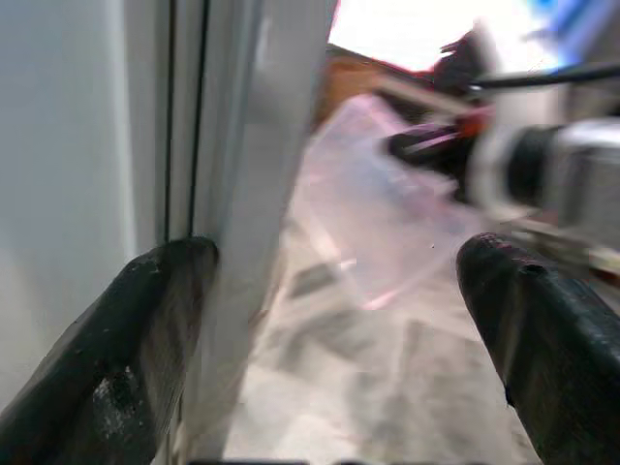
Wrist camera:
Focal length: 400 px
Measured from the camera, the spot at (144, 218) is 4 in away.
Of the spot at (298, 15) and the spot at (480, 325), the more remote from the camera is the spot at (480, 325).
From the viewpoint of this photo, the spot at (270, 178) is 4 in away.
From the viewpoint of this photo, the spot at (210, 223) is 4 in away.
